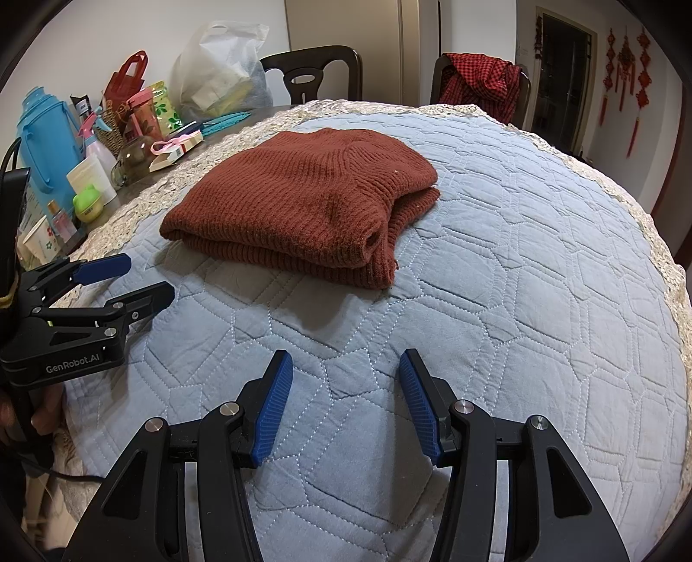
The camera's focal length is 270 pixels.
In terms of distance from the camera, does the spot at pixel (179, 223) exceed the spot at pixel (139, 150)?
no
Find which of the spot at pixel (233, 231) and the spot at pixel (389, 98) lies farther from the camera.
the spot at pixel (389, 98)
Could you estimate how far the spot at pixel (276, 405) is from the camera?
9.2 centimeters
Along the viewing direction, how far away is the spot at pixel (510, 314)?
13.0 centimeters
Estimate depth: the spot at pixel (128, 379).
11.4 centimeters
